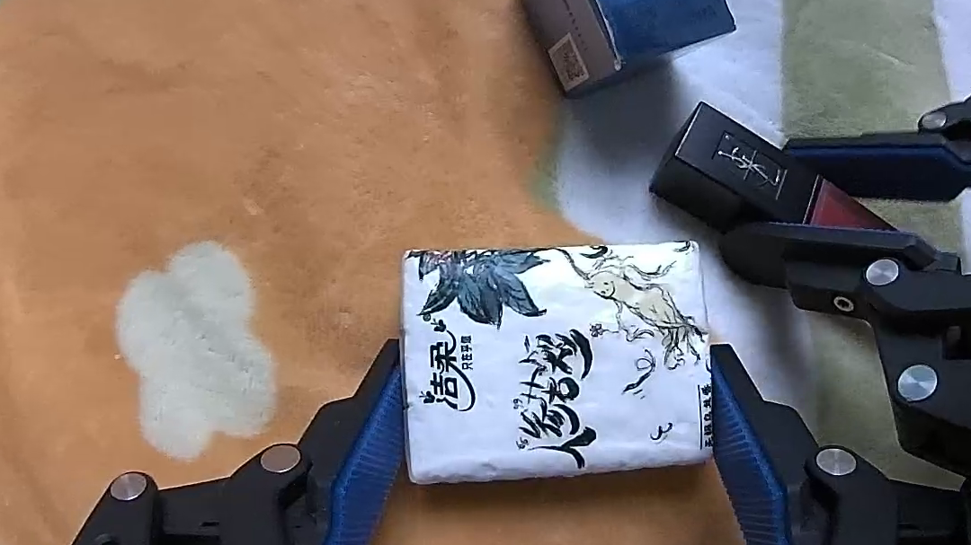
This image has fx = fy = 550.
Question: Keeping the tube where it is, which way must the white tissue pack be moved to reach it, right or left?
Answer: Right.

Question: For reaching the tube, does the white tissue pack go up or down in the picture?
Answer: Up.

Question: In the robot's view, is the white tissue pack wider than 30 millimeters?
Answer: Yes.

